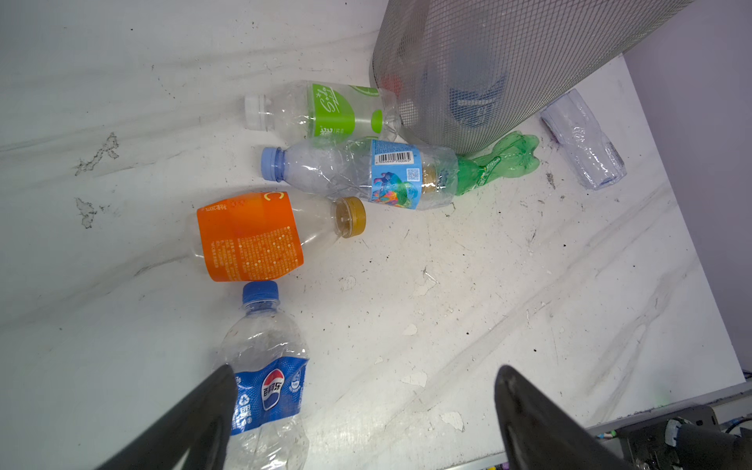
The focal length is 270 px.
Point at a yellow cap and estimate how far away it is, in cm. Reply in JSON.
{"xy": [351, 211], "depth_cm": 26.6}
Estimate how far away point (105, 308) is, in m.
0.220
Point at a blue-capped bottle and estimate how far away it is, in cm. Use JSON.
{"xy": [264, 351], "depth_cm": 20.7}
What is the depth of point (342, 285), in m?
0.285
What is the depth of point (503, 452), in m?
0.290
